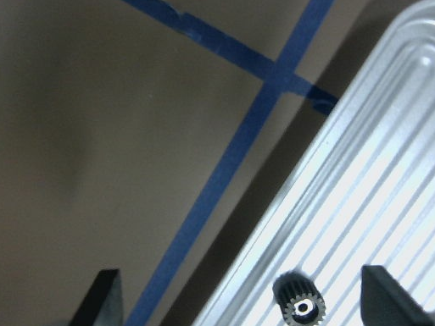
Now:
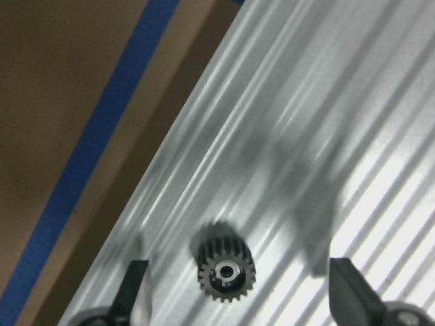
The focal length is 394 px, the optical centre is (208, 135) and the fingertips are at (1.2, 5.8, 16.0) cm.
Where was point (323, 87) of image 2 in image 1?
[376, 173]
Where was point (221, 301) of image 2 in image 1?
out of view
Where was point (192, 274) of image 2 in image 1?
[273, 309]
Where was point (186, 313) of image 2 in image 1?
out of view
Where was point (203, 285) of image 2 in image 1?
[286, 319]
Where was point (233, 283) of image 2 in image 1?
[308, 316]
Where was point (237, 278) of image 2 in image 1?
[311, 312]
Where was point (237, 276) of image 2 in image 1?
[310, 310]
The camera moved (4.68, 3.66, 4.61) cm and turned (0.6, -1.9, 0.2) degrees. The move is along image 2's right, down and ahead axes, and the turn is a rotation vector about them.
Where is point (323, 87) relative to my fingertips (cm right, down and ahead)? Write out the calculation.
Same point in image 1: (376, 173)
Lens distortion: small
Without the rotation = (376, 173) rotated by (-0.6, 1.9, -0.2) degrees = (392, 177)
Shift in y = 177 - 87 = 90 px
Pixels from centre = 177 - 135 = 42 px
Depth = (focal length * move down - pixels from centre * move ahead) / shift = (394 * 3.66 - 42 * 4.61) / 90 = (1442.04 - 193.62) / 90 = 1248.42 / 90 = 13.9 cm
Right of the camera = (x - centre x) * depth / focal length = (323 - 208) * 13.9 / 394 = 4.1 cm
Down from the camera = (y - centre y) * depth / focal length = (87 - 135) * 13.9 / 394 = -1.7 cm
Offset = (right, down, depth) - fingertips = (4.1, -1.7, 13.9) - (1.2, 5.8, 16.0) = (2.9, -7.5, -2.1) cm
Between the fingers? no
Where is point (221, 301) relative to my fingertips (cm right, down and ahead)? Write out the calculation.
Same point in image 1: out of view, so can't triangulate
Depth ≈ 14.4 cm
Right of the camera = (x - centre x) * depth / focal length = (221 - 208) * 14.4 / 394 = 0.5 cm
Down from the camera = (y - centre y) * depth / focal length = (301 - 135) * 14.4 / 394 = 6.1 cm
Offset = (right, down, depth) - fingertips = (0.5, 6.1, 14.4) - (1.2, 5.8, 16.0) = (-0.7, 0.3, -1.6) cm
Between the fingers? yes
